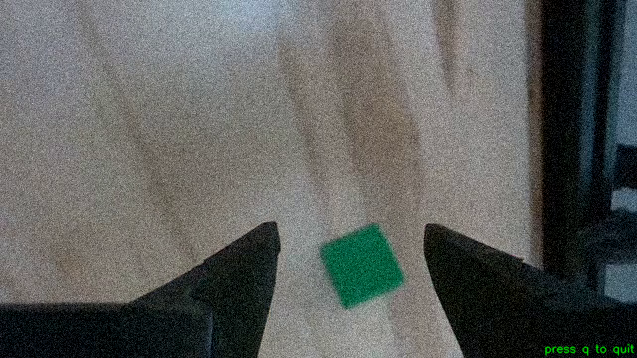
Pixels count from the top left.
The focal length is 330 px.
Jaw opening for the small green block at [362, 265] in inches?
Probably around 1.3 inches.
